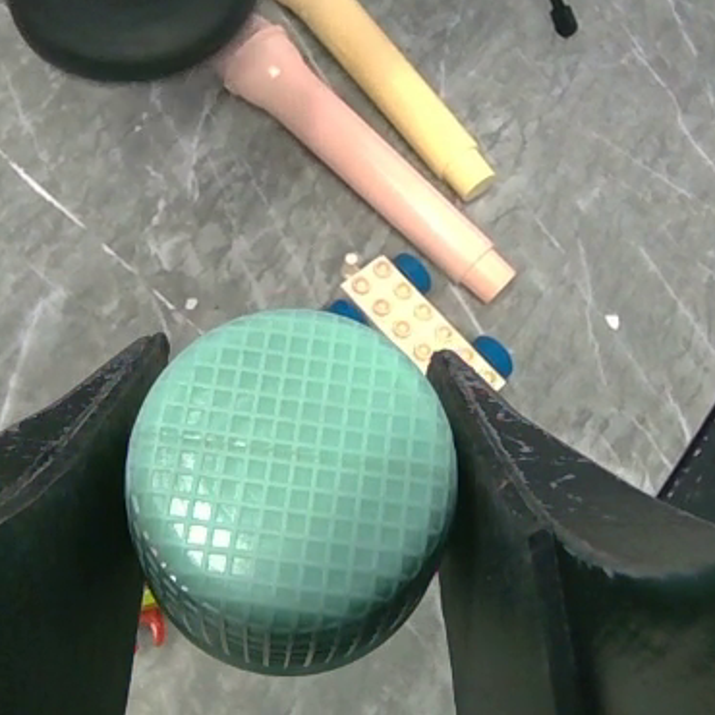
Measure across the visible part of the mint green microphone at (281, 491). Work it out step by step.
Real size ≈ 3.6 cm
Edge pixels: (126, 491), (455, 491)
Apparent size = 455 − 126 = 329 px
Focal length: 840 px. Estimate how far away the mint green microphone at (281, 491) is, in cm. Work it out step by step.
Depth = focal length × real size ÷ apparent size = 840 × 3.6 ÷ 329 = 9.2 cm
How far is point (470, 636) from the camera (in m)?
0.097
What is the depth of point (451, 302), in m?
0.482
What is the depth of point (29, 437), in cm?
9.8
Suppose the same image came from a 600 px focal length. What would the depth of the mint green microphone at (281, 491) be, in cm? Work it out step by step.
Depth = focal length × real size ÷ apparent size = 600 × 3.6 ÷ 329 = 6.6 cm
